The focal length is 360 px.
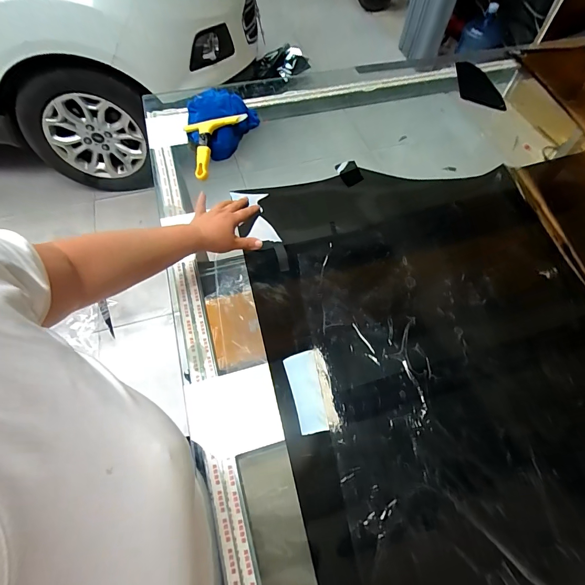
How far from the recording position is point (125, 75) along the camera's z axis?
146.2cm

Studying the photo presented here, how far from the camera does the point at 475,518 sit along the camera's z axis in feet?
1.362

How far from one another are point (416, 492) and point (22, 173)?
2.358 metres

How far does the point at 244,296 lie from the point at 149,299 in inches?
32.47

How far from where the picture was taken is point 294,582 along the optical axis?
63.3cm

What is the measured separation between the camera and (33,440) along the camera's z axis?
20.3 centimetres

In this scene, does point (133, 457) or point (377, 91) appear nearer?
point (133, 457)

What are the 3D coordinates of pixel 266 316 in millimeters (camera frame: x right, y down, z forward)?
(-69, 63, 945)

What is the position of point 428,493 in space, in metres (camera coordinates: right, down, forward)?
(0.163, 0.240, 0.427)

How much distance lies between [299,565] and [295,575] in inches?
0.66

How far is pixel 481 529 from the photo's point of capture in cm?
41.3

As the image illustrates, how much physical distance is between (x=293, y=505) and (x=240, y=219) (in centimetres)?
54.4

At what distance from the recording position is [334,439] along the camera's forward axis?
0.458m

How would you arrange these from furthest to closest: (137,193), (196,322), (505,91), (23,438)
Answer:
(505,91) > (137,193) > (196,322) > (23,438)

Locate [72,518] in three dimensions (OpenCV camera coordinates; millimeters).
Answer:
(-125, 128, 203)

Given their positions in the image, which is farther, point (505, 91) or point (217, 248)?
point (505, 91)

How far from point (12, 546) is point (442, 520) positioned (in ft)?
1.365

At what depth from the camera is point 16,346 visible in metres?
0.223

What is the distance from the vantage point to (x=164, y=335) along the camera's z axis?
1466mm

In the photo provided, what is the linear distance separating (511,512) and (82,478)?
1.490ft

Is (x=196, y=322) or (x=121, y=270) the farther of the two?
(x=196, y=322)

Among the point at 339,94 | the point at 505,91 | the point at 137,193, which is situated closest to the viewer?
the point at 339,94

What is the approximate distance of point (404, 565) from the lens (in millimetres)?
392
